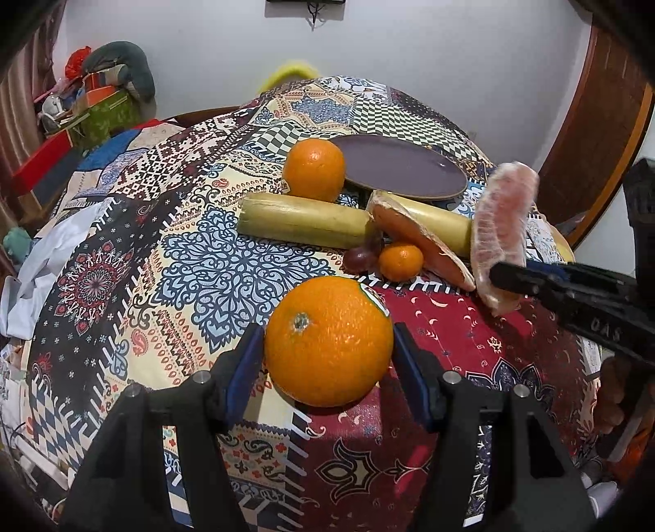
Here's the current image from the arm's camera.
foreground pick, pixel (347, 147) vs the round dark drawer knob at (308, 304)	can't see any round dark drawer knob
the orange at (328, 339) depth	0.094 meters
